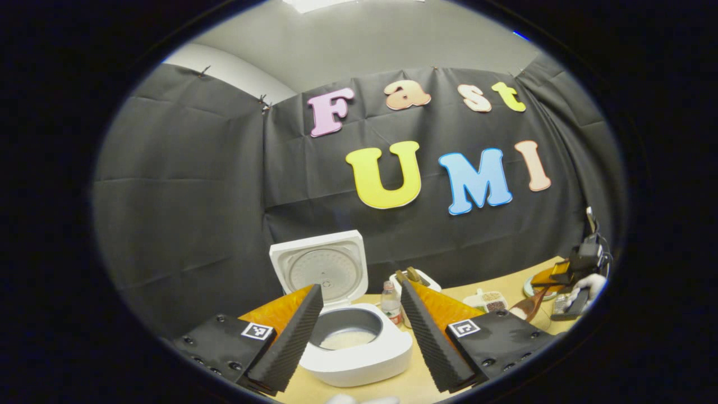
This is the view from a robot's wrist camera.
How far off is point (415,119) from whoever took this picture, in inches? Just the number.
33.0
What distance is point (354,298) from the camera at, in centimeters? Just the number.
51.6
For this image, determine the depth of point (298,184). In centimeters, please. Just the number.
96.9
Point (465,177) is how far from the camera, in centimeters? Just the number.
77.8
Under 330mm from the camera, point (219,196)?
No.
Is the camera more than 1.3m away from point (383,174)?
No.
